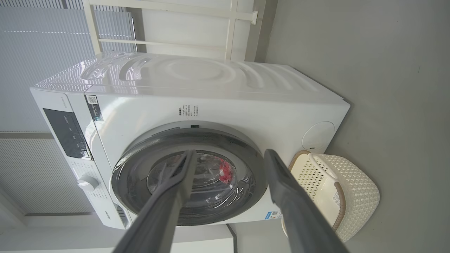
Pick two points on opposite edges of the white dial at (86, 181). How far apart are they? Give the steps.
Actual size ≈ 5.3 cm
Opposite edges: (81, 176), (94, 189)
Size in the image = √((94 − 81)² + (189 − 176)²) = 18 px
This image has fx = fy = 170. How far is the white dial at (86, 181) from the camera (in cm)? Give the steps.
Depth = focal length × actual size / size in the image = 170 × 5.3 / 18 = 50.1 cm
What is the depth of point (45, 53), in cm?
114.5
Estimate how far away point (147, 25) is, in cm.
118.5
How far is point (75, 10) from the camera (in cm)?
103.4
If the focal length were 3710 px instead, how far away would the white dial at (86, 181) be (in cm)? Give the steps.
Depth = focal length × actual size / size in the image = 3710 × 5.3 / 18 = 1092.4 cm
